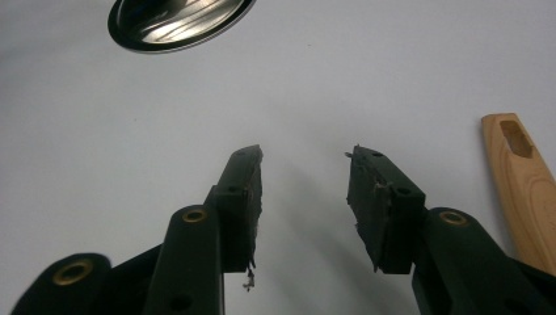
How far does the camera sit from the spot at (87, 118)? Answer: 21.0 cm.
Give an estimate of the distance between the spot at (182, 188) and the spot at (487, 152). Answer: 16.3 cm.
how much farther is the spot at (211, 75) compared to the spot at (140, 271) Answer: 14.5 cm.
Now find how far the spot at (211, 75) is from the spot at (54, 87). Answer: 14.0 cm.
